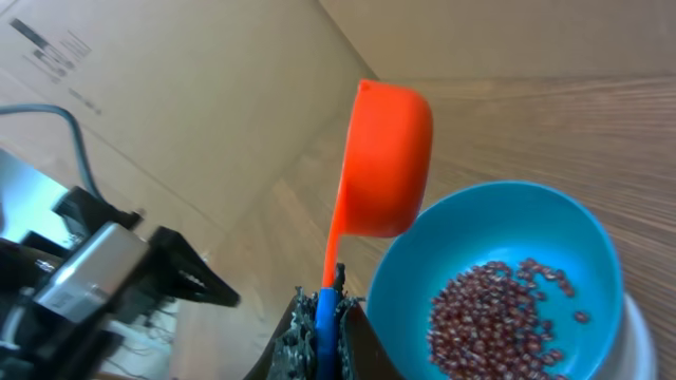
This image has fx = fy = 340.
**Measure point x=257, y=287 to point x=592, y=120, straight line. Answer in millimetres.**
approximately 577 mm

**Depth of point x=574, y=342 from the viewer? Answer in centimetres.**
approximately 22 cm

